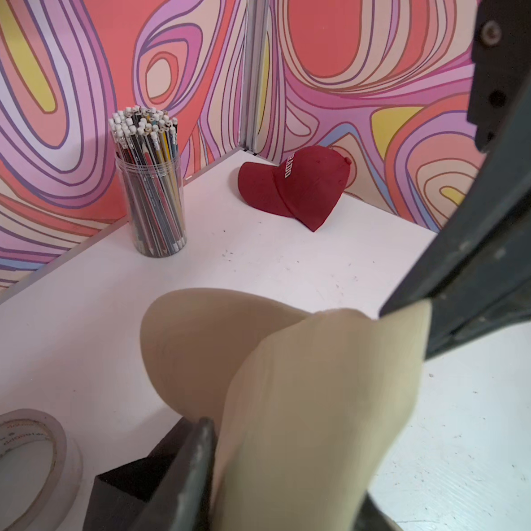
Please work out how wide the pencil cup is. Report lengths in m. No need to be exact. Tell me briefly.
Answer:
Maybe 0.08 m.
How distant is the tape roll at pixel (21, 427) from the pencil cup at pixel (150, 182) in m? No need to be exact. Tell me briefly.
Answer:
It comes to 0.28 m.
